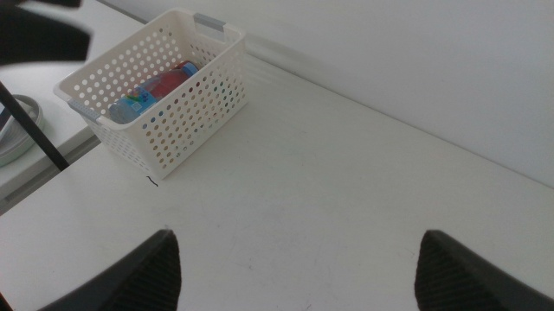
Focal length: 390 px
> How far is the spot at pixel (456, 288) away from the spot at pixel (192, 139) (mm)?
Looks like 595 mm.
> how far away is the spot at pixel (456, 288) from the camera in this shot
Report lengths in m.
About 0.095 m.
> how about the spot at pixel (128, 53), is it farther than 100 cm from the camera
Nope.
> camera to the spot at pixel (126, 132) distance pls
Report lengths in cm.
Roughly 52.6 cm.
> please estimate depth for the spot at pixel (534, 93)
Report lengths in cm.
The depth is 50.6 cm.
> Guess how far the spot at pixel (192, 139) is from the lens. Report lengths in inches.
Approximately 25.9 in.
